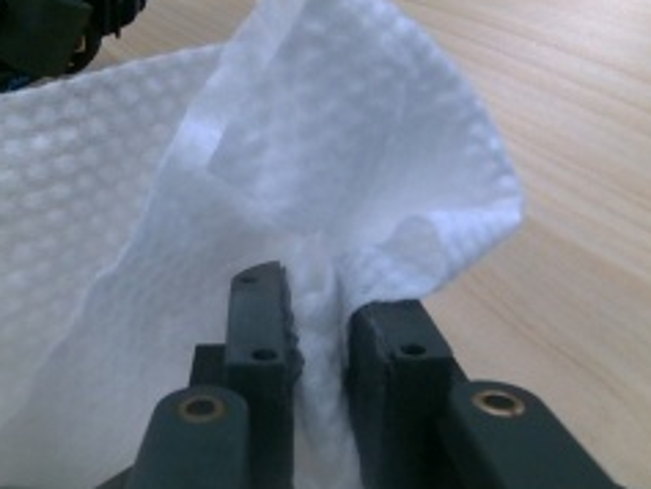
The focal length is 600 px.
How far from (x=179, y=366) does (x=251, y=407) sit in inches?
1.13

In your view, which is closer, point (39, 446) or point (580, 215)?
point (39, 446)

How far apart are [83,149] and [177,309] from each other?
3.1 cm

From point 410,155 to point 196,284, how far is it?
4.2cm

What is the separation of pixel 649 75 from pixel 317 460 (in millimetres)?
186

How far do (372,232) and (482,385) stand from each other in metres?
0.04

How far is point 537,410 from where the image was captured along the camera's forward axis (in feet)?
0.23

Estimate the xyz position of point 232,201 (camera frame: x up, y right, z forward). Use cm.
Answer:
(0.7, -1.5, 9.7)

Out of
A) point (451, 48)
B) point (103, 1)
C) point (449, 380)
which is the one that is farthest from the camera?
point (451, 48)

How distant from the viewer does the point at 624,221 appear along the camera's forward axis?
167 mm

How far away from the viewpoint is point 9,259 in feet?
0.32

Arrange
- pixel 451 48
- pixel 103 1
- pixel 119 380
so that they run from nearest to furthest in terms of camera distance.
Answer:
pixel 119 380 < pixel 103 1 < pixel 451 48

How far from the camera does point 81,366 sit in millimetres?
97

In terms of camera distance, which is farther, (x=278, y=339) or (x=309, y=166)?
(x=309, y=166)

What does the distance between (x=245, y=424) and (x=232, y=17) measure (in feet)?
0.77

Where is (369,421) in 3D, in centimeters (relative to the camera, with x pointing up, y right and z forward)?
(-2.4, 0.6, 7.9)

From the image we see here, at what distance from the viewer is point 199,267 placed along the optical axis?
9.8 centimetres

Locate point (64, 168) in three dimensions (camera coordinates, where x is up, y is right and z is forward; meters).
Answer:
(0.013, -0.044, 0.097)

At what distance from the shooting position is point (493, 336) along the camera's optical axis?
0.472 feet

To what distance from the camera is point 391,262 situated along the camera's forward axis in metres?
0.10

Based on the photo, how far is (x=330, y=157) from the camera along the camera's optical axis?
97 millimetres

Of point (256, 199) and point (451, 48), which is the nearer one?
point (256, 199)

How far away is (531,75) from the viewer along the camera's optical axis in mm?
216
